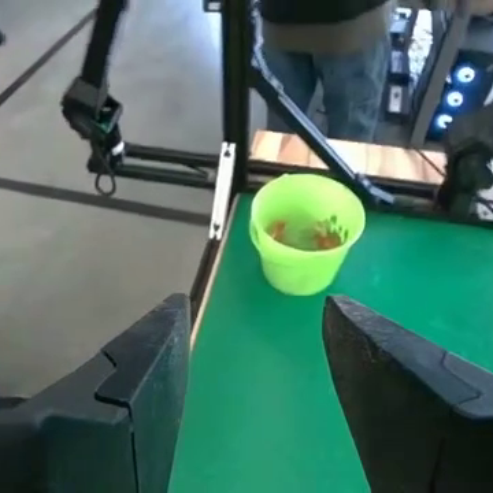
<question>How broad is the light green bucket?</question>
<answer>142 millimeters</answer>
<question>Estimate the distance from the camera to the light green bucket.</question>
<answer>648 millimeters</answer>
